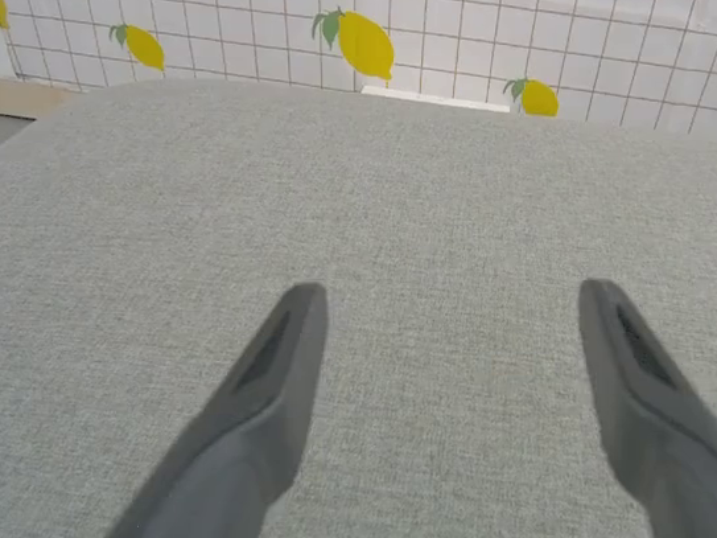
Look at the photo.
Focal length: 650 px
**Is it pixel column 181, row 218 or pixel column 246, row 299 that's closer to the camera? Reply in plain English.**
Between pixel column 181, row 218 and pixel column 246, row 299, the one that comes first in depth is pixel column 246, row 299.

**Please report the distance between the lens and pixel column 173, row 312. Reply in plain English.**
Pixel column 173, row 312 appears at a camera distance of 269 mm.

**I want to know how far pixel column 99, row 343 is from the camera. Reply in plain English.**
The scene depth at pixel column 99, row 343 is 257 mm.

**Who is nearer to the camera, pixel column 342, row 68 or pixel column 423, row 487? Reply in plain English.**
Depth-wise, of pixel column 342, row 68 and pixel column 423, row 487, the nearer is pixel column 423, row 487.

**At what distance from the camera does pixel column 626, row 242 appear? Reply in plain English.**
Measured from the camera, pixel column 626, row 242 is 294 mm away.

